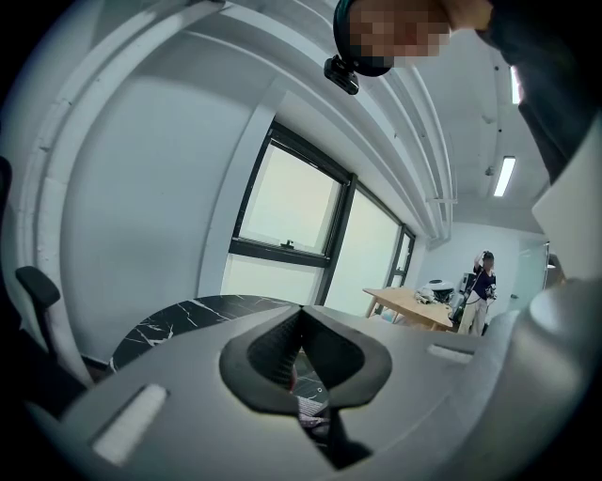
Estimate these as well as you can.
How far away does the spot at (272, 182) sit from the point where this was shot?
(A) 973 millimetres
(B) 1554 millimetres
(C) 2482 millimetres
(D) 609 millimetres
A

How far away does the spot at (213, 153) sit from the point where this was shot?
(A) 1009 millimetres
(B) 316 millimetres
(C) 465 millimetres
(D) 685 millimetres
C

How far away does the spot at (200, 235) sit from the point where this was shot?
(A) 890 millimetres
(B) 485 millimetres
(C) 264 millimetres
B

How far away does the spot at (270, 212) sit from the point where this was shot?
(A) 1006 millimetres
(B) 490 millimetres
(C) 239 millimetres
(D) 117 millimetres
A

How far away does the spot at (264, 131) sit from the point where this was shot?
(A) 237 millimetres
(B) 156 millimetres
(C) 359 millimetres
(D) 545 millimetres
D

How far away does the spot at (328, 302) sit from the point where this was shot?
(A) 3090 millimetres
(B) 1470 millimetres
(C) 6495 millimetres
B

